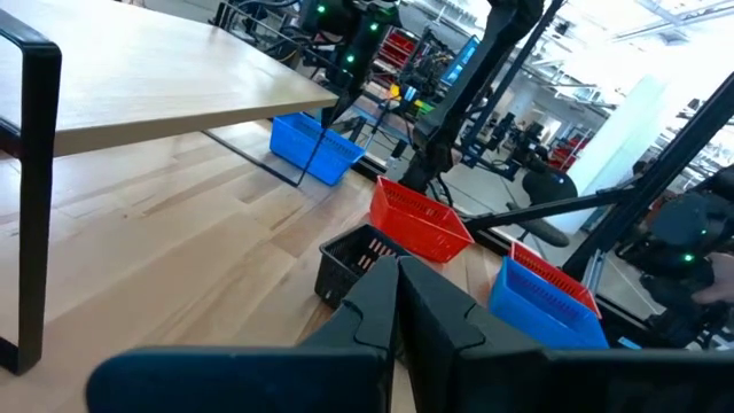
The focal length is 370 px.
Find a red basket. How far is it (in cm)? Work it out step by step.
Pixel: (414, 218)
Endpoints: (372, 202), (466, 245)
Apparent span = √((466 - 372)² + (245 - 202)²) = 103 px
Physical span ≈ 15.9 cm
Distance from the camera = focal length × physical span / apparent span = 370 × 15.9 / 103 = 57.1 cm
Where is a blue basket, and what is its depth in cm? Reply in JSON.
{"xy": [325, 168], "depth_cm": 61.6}
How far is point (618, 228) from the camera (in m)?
0.688
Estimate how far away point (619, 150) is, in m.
3.216
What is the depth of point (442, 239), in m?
0.563
